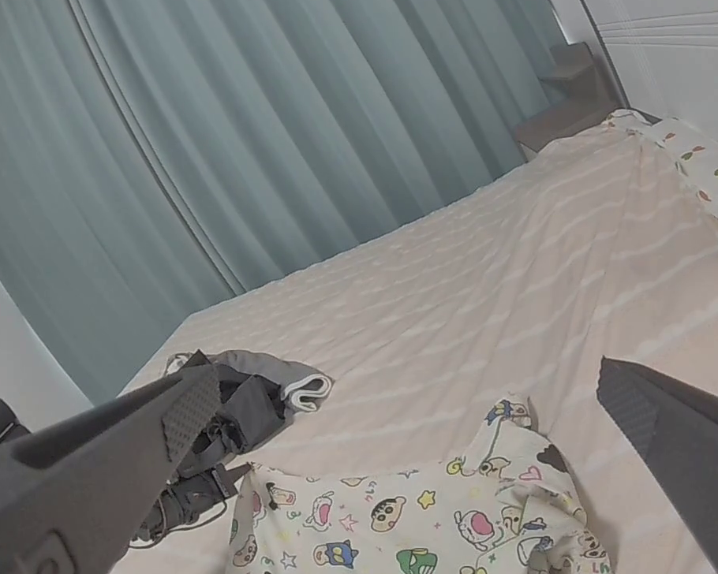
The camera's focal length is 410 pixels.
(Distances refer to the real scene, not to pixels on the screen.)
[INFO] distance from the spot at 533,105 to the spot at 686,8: 101 cm
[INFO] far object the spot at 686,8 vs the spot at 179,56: the spot at 179,56
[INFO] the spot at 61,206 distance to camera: 187 cm
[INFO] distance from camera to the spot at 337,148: 153 cm
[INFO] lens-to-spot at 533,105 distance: 140 cm
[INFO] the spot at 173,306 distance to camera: 205 cm
